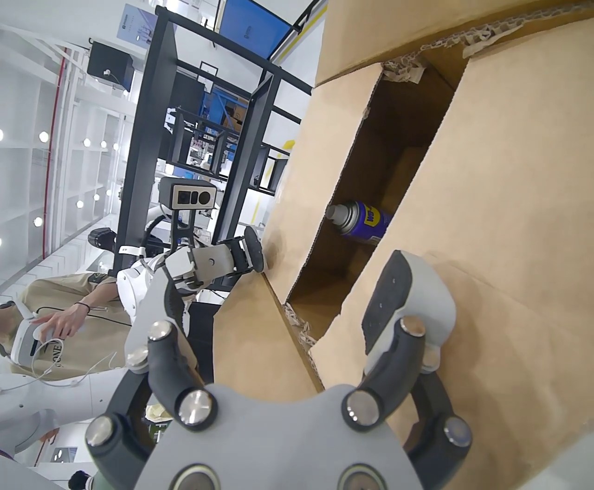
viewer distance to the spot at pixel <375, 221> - 250 mm
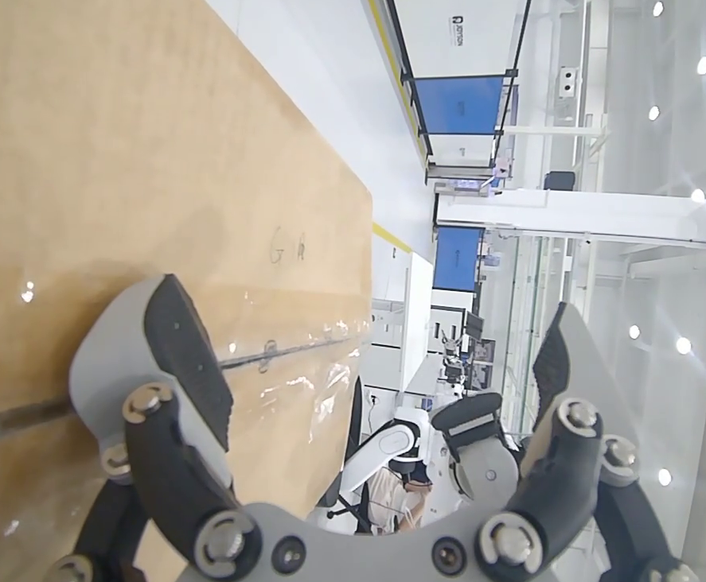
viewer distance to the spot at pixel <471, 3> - 2724 mm
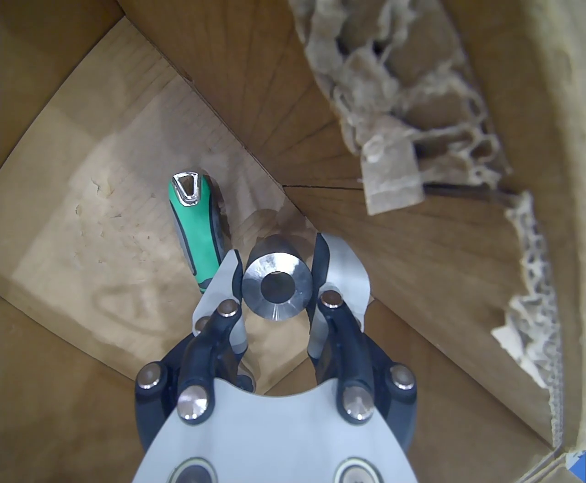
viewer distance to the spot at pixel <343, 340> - 74 mm
